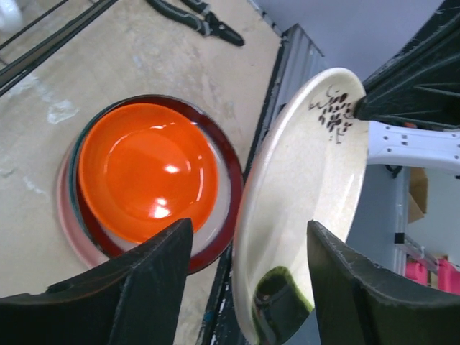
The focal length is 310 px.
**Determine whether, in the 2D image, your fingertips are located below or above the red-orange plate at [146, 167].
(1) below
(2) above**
1

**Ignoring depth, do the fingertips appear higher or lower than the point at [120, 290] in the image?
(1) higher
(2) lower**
1

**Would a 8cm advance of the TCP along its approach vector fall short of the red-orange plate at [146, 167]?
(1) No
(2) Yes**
2

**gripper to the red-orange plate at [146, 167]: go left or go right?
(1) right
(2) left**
2

